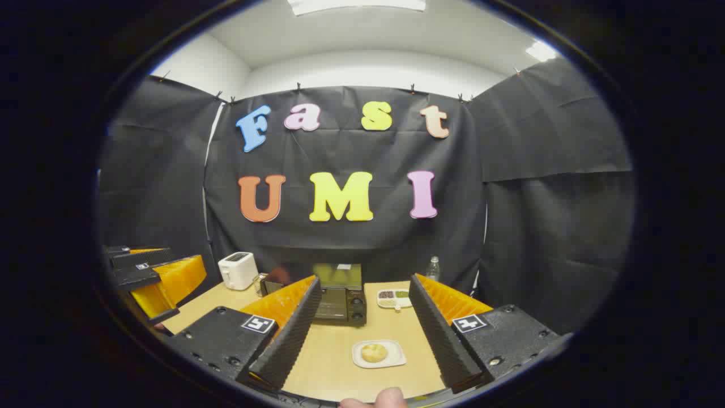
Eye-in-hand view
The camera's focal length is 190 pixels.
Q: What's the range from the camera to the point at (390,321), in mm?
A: 532 millimetres
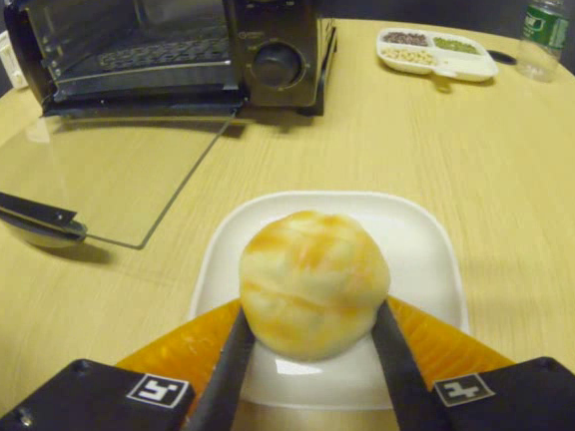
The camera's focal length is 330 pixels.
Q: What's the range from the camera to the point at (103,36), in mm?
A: 324 millimetres
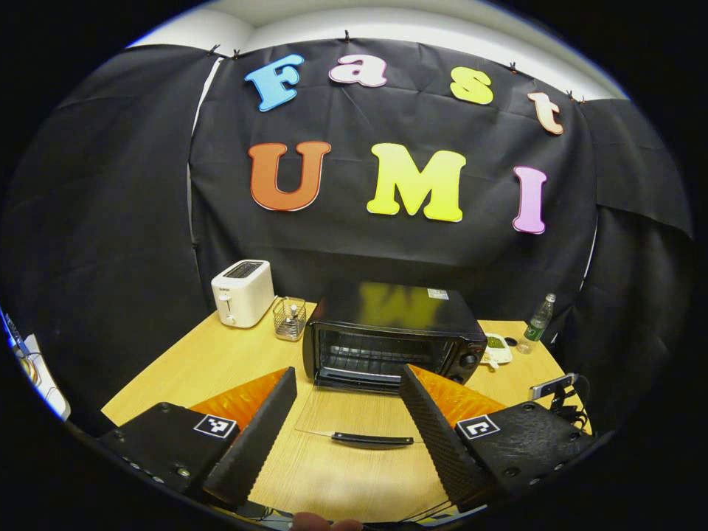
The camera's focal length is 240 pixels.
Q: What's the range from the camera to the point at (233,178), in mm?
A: 708 millimetres
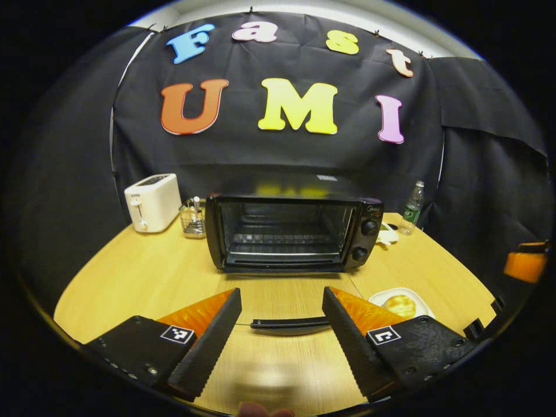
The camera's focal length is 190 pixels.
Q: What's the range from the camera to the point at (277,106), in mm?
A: 631 millimetres
